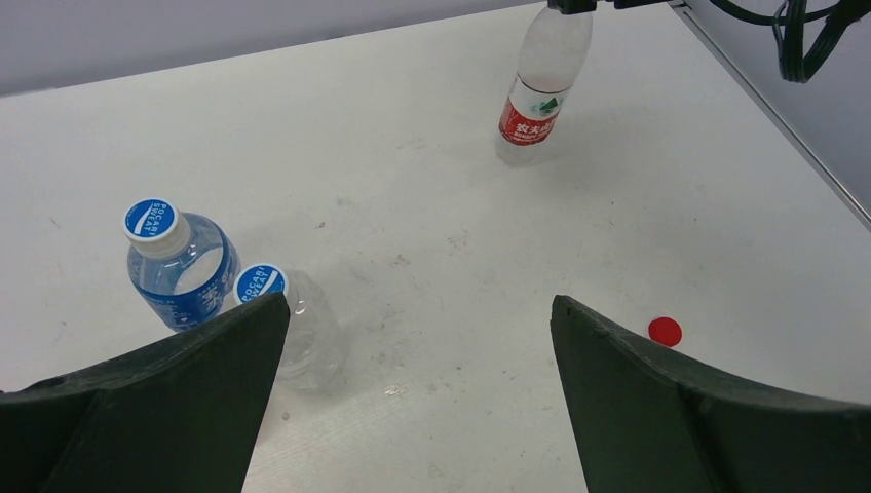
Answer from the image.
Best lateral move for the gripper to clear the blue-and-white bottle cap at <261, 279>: right.
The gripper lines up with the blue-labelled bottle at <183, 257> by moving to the left.
